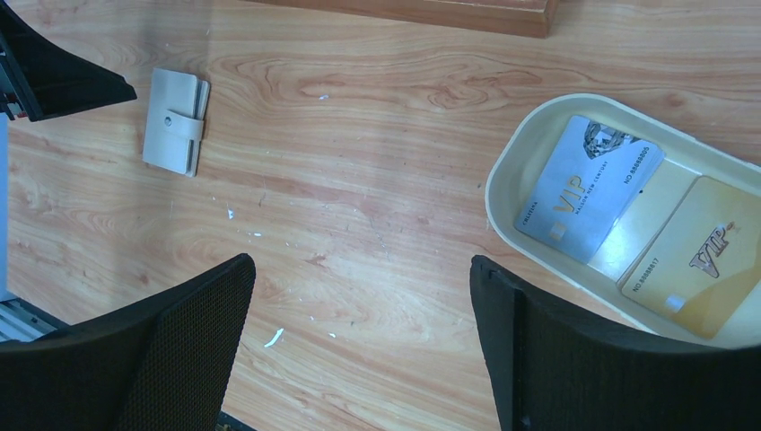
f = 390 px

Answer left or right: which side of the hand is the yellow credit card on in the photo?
right
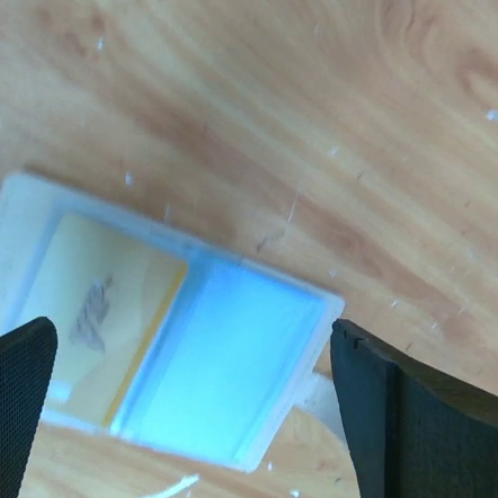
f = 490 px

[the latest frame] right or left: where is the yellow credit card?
left
